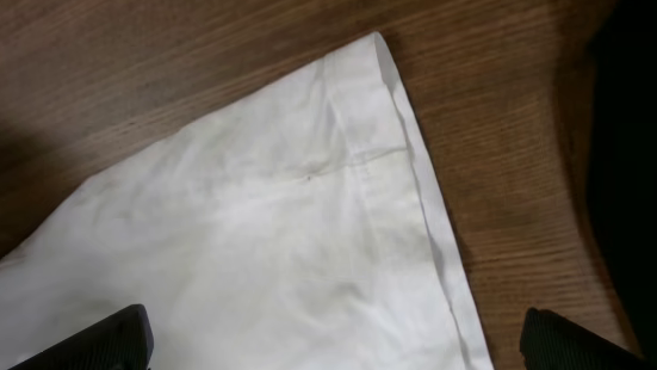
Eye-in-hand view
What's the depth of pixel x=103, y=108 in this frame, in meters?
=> around 0.209 meters
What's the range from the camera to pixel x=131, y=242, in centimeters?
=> around 22.2 centimeters
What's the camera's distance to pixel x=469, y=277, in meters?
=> around 0.179 meters
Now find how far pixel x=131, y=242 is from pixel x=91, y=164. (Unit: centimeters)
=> around 4.9 centimeters
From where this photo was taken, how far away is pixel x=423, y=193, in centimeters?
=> around 17.5 centimeters
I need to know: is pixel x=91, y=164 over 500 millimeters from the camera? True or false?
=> false
